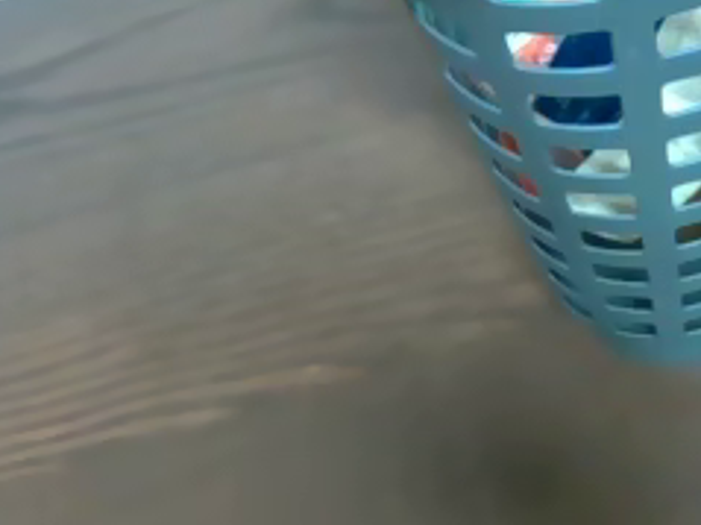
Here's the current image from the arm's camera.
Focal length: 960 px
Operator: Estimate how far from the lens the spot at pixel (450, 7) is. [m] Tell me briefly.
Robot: 0.215 m.
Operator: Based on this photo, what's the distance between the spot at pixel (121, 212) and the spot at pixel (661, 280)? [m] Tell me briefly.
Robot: Close to 0.316 m.
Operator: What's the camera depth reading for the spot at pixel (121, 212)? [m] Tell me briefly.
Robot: About 0.542 m.
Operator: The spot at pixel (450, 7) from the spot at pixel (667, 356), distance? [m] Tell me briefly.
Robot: Just about 0.222 m.
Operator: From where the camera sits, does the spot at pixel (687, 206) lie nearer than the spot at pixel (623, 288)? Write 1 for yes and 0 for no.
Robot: 1
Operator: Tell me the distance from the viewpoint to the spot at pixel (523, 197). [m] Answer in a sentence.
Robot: The depth is 0.300 m.
